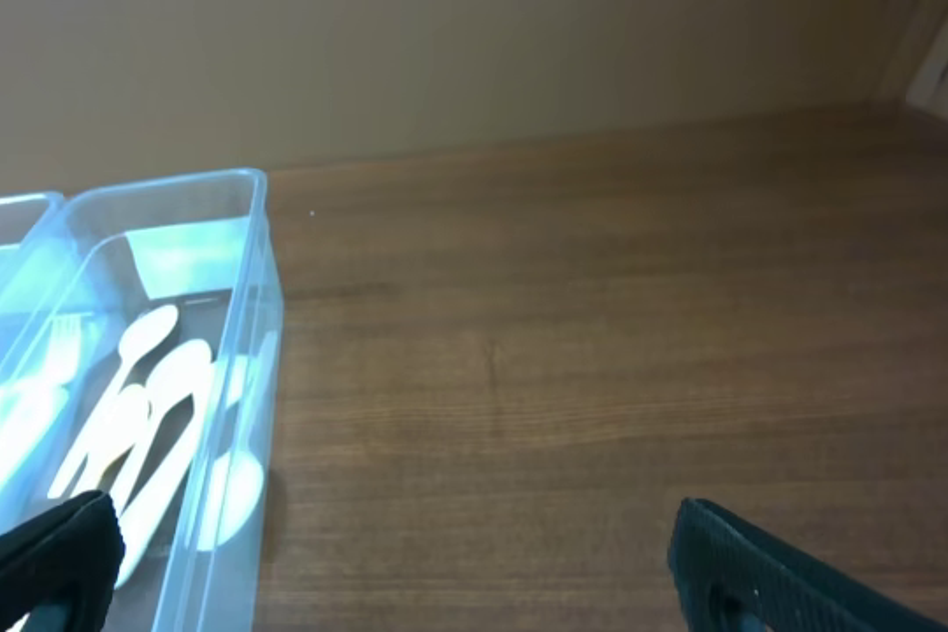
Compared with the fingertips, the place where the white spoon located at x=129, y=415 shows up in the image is higher.
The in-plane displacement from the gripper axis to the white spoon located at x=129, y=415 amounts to 6.2 in to the left and 4.7 in down.
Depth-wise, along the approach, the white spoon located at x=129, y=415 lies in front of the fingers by 8.0 in.
